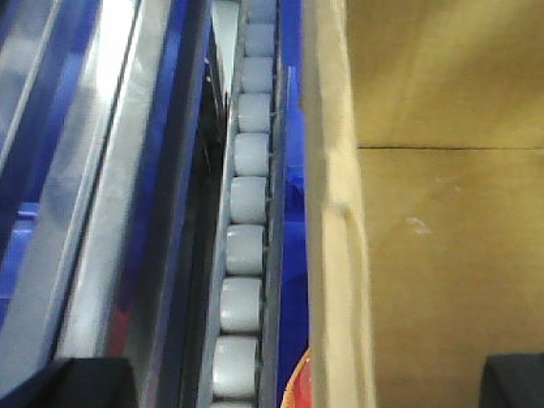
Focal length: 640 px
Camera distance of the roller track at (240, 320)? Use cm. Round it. 37 cm
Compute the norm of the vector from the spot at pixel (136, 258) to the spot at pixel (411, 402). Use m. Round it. 0.17 m
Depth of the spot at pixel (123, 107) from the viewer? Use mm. 417 mm
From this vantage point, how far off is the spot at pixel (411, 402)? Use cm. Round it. 30 cm
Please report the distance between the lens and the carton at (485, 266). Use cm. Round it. 34 cm
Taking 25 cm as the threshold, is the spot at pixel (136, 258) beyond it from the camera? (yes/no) yes
